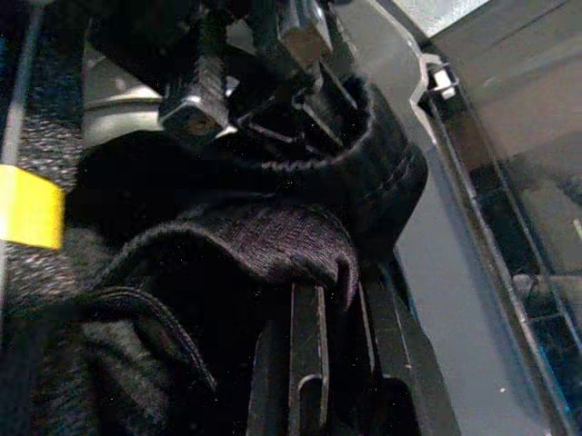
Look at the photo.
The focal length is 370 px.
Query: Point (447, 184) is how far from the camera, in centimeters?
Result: 32 cm
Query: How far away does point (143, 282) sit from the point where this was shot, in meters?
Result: 0.09 m
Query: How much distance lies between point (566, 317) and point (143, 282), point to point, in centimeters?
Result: 30 cm
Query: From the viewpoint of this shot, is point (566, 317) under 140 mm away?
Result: no
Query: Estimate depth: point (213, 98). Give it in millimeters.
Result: 84 mm
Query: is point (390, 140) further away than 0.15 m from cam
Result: no
